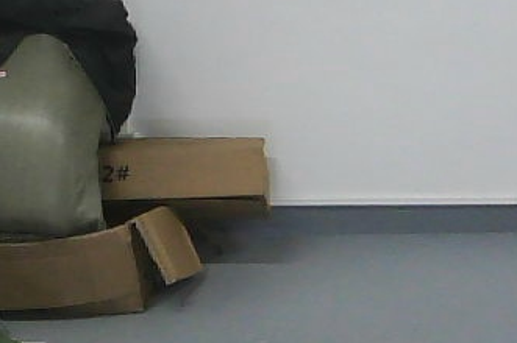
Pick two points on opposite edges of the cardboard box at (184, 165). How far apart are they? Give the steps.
True size ≈ 23.3 cm
Opposite edges: (184, 139), (184, 215)
Size in pixels = 215 - 139 = 76 px
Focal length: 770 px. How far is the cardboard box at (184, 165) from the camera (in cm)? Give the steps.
Distance from the camera = focal length · true size / size in pixels = 770 · 23.3 / 76 = 236.1 cm
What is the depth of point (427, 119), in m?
2.466
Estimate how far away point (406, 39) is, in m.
2.373
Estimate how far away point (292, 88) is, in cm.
242.3
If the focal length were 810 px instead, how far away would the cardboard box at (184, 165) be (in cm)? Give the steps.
Distance from the camera = focal length · true size / size in pixels = 810 · 23.3 / 76 = 248.3 cm
